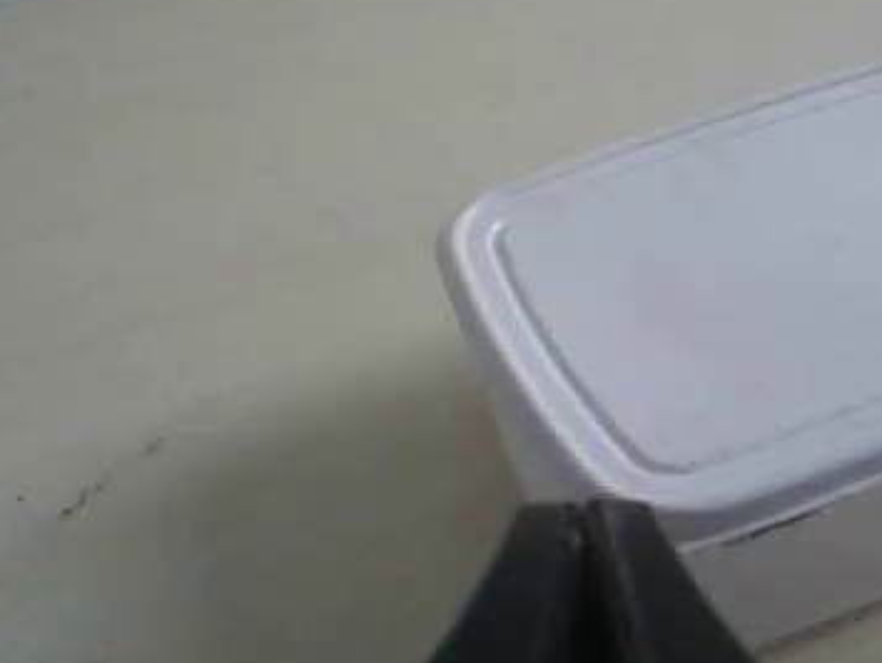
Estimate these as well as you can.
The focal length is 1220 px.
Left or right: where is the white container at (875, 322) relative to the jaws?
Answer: right
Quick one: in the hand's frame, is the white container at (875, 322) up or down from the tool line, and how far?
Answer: down 0.042 m
